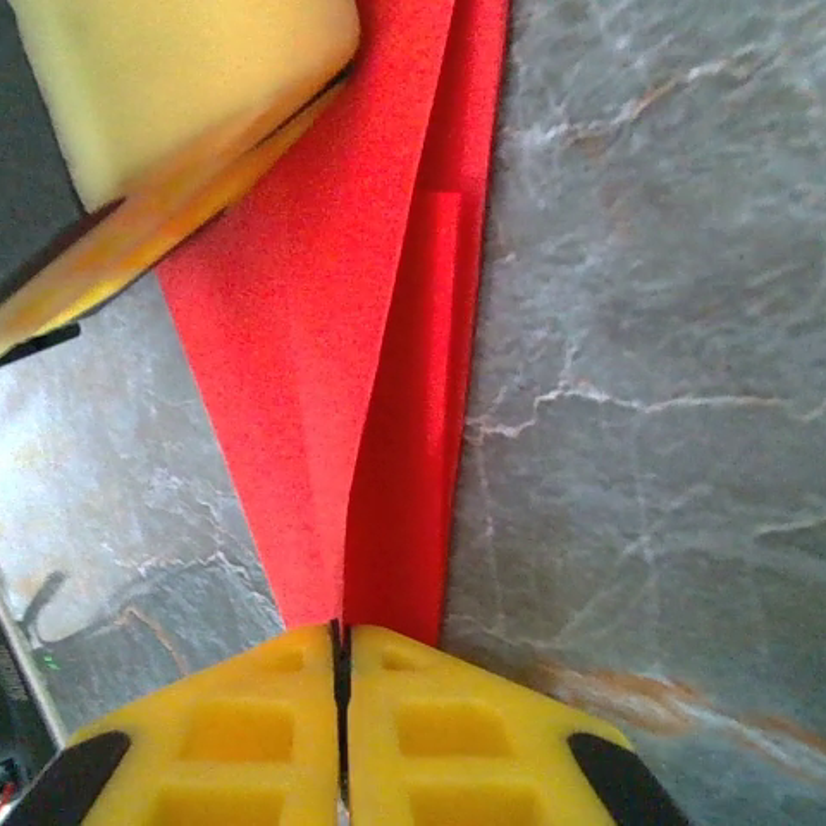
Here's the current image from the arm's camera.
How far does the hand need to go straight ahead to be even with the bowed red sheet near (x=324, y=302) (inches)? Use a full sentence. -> Along the tool axis, the bowed red sheet near (x=324, y=302) sits beyond the tool tip by 0.7 inches.
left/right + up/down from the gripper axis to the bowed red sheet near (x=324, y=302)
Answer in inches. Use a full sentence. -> To line the gripper up with the bowed red sheet near (x=324, y=302) in its own frame, it should move 0.1 inches to the left and 1.8 inches up.
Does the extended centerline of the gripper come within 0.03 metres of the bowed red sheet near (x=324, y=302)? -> no
